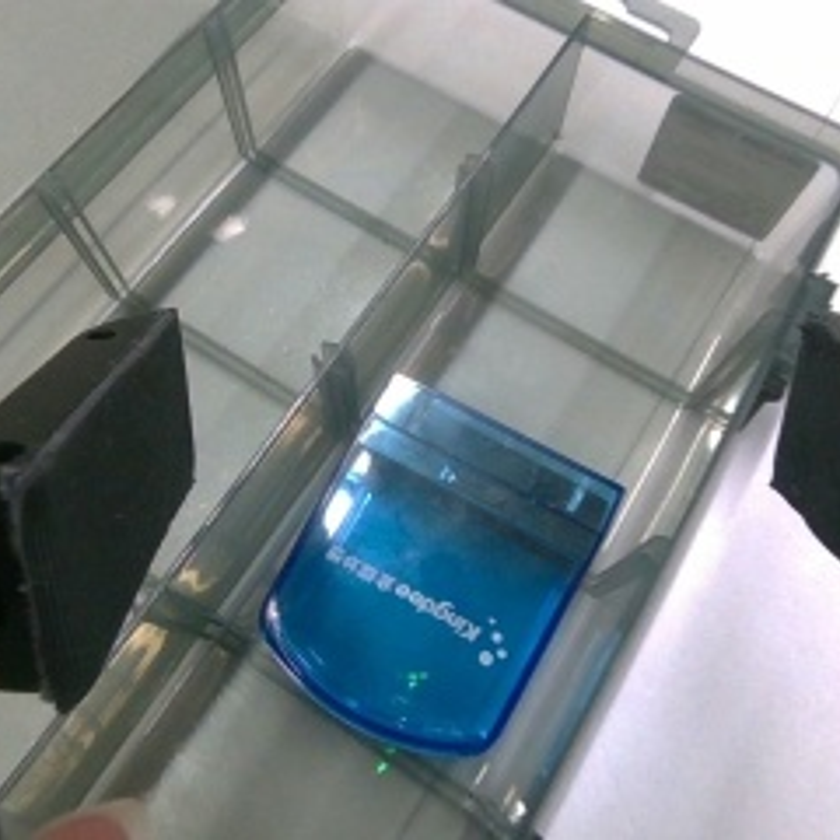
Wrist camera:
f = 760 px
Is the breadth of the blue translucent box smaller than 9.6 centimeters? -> Yes.
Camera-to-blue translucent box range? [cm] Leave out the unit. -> 14.4
